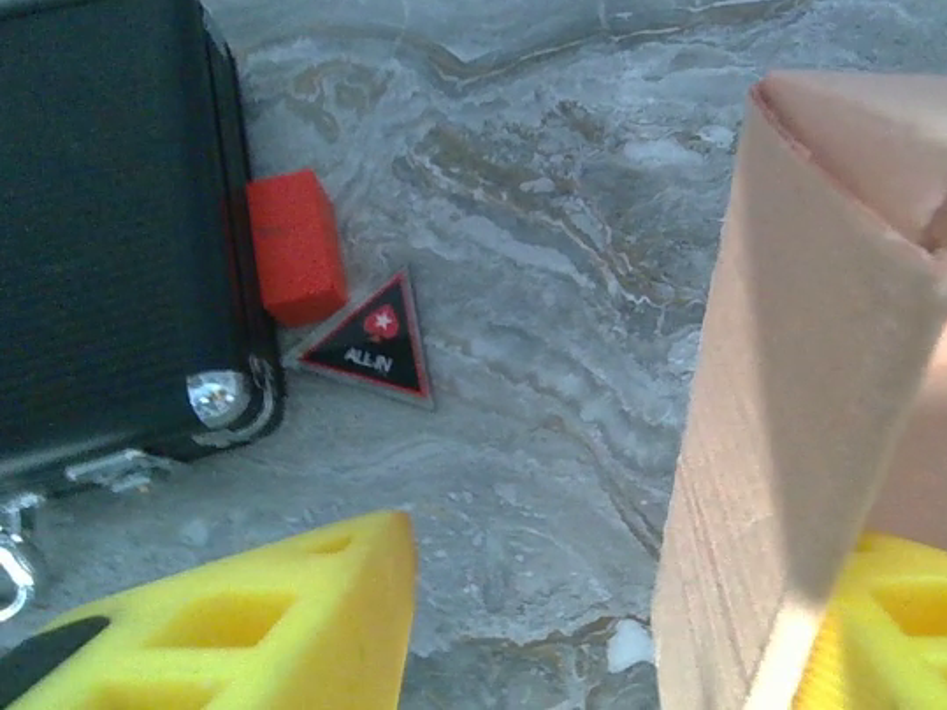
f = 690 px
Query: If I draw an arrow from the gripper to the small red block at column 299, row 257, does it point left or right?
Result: left
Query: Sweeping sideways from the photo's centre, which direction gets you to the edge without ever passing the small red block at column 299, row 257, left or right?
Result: right
